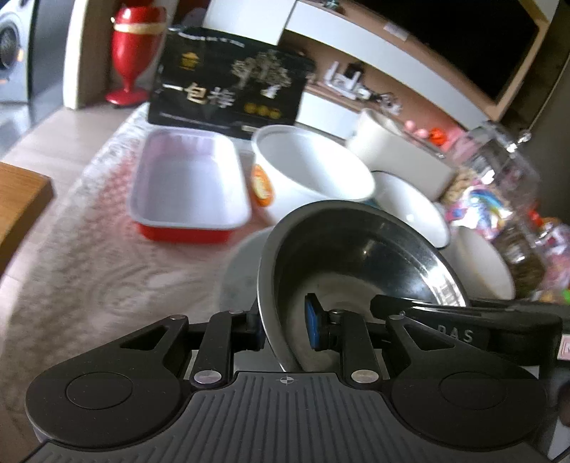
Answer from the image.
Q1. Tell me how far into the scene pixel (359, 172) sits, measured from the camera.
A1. 31.4 centimeters

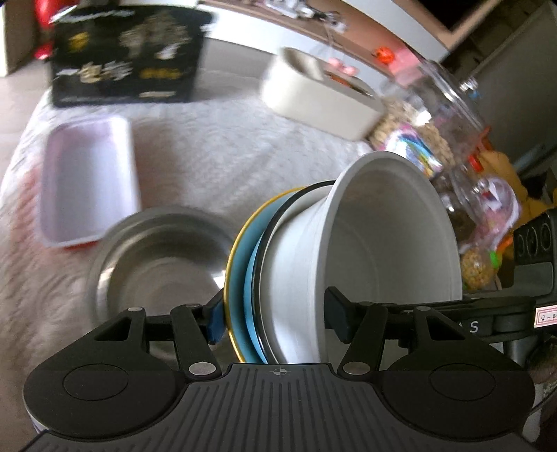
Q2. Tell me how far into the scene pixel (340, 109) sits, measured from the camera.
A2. 44.4 centimeters

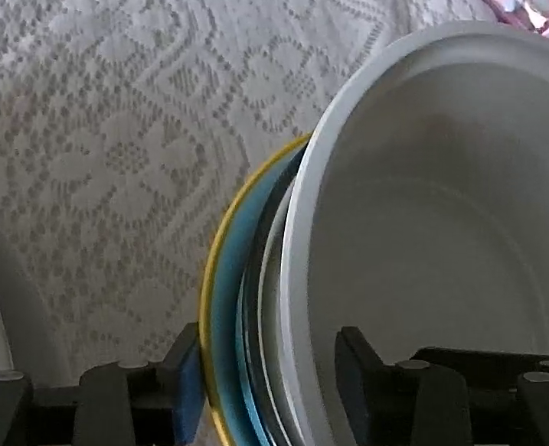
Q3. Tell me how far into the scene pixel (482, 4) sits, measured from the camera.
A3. 35.2 centimeters

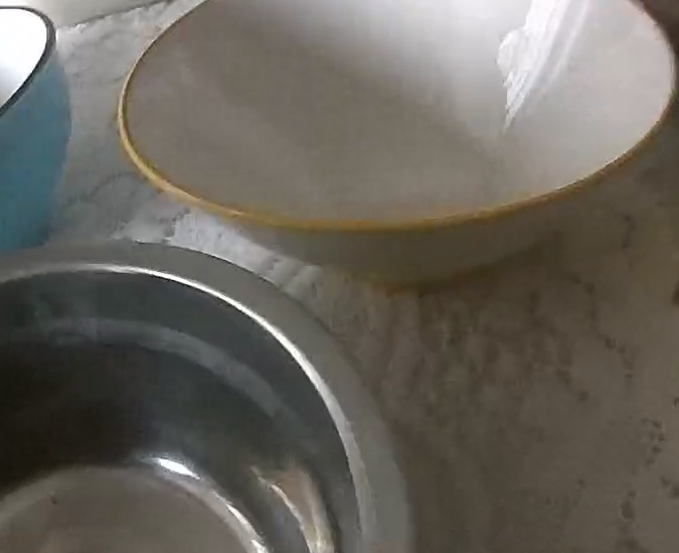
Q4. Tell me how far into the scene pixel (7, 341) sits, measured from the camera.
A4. 15.8 centimeters

